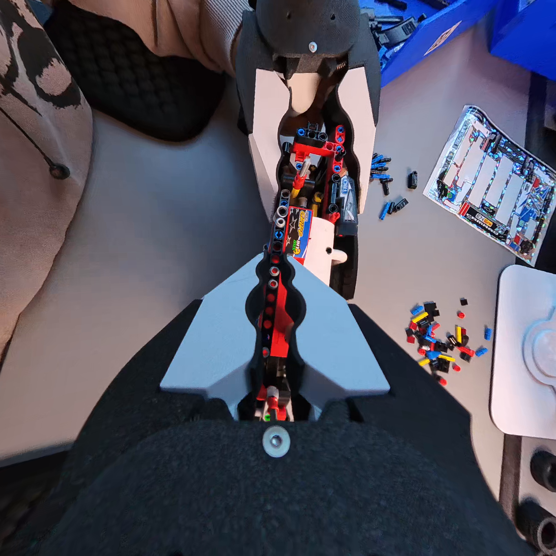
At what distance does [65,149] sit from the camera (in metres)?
0.232

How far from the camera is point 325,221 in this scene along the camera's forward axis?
0.531ft

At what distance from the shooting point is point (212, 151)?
0.276m

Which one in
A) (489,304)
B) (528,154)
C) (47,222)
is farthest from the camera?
(528,154)

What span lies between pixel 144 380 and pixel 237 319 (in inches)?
1.32

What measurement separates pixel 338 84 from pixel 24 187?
271 mm

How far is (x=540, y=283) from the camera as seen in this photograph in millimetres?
335

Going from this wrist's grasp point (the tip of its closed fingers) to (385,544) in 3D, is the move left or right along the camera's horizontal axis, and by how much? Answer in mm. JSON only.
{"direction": "right", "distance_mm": 17}

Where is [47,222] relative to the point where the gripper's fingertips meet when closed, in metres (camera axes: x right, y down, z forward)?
(-0.225, -0.039, 0.075)

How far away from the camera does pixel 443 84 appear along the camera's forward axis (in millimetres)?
341

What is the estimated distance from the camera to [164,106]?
0.252 m

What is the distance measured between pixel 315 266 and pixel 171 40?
28.4 centimetres

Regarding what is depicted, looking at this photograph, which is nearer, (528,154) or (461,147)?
(461,147)

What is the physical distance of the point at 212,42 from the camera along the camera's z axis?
21.6 cm

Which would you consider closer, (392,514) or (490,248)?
(392,514)

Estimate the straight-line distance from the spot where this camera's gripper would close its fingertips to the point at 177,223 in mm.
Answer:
164

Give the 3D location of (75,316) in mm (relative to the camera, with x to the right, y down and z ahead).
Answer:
(-205, 39, 236)

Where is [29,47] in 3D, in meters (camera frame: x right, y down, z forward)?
(-0.201, -0.187, 0.189)

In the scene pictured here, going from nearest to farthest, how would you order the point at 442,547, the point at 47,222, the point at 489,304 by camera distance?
1. the point at 442,547
2. the point at 47,222
3. the point at 489,304

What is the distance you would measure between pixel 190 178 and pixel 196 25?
0.134m

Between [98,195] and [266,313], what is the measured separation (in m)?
0.243

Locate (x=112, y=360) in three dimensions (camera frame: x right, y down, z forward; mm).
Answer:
(-170, 85, 239)

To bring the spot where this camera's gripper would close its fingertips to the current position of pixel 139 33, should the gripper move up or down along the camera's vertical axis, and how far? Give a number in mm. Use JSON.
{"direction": "up", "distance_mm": 243}

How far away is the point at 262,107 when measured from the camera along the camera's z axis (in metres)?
0.163

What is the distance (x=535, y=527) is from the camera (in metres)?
0.280

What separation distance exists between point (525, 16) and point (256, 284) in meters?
0.523

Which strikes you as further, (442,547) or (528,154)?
(528,154)
